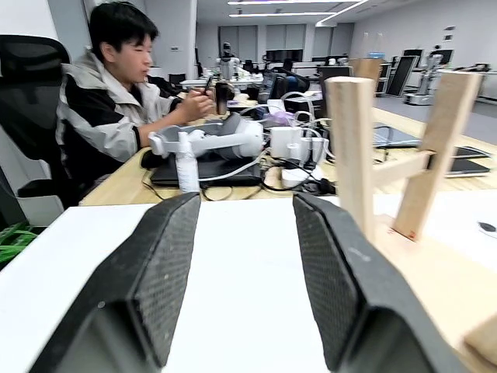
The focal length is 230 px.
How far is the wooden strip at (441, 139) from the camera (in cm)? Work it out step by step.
Physical size ~ 21.1 cm
Edges: (410, 238), (463, 72)
Apparent size = sqrt((463 - 410)**2 + (238 - 72)**2) = 174 px
Distance = focal length * physical size / apparent size = 230 * 21.1 / 174 = 27.9 cm
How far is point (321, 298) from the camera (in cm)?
6.7
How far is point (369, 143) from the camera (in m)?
0.197
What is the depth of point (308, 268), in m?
0.079
